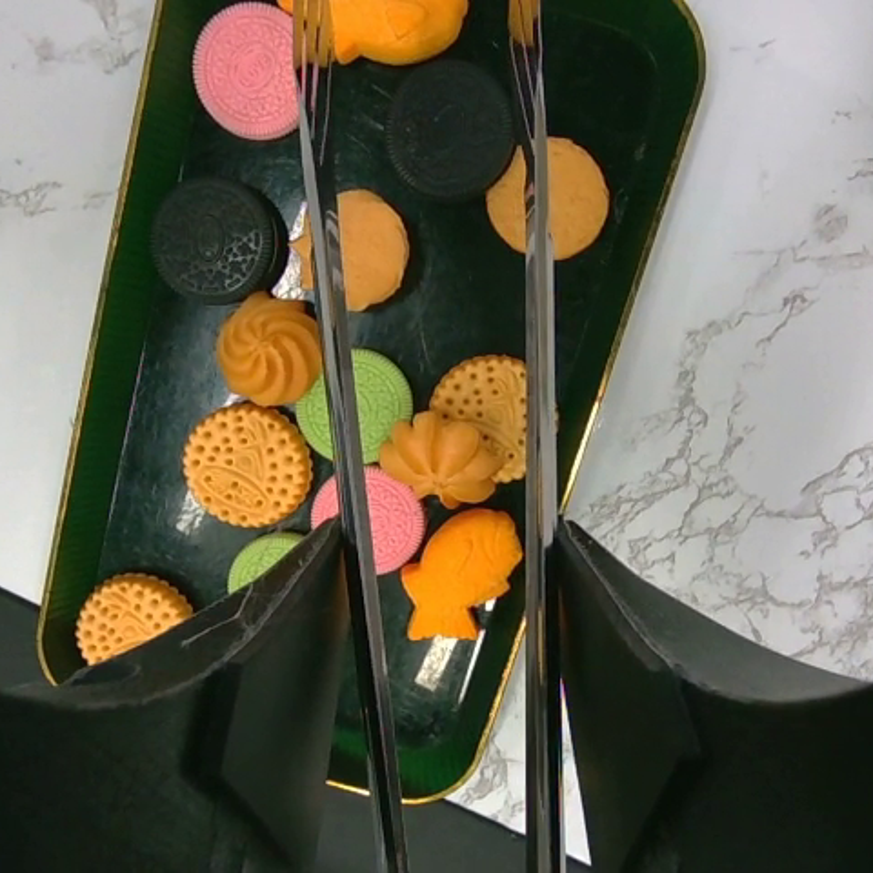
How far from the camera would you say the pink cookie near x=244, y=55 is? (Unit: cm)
24.7 centimetres
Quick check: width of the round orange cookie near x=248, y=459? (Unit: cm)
4.8 centimetres
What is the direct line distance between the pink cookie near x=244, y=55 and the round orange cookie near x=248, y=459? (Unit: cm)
14.4 centimetres
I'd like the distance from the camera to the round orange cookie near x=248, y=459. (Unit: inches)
10.6 inches
